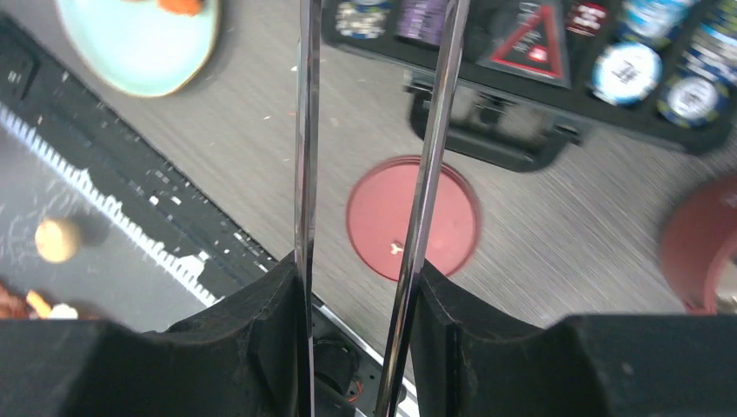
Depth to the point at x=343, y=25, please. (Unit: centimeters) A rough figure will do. Approx. 31 cm
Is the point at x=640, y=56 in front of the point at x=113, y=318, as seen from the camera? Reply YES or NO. YES
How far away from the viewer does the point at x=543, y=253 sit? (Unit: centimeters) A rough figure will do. Approx. 38 cm
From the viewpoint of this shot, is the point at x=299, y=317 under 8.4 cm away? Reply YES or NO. NO
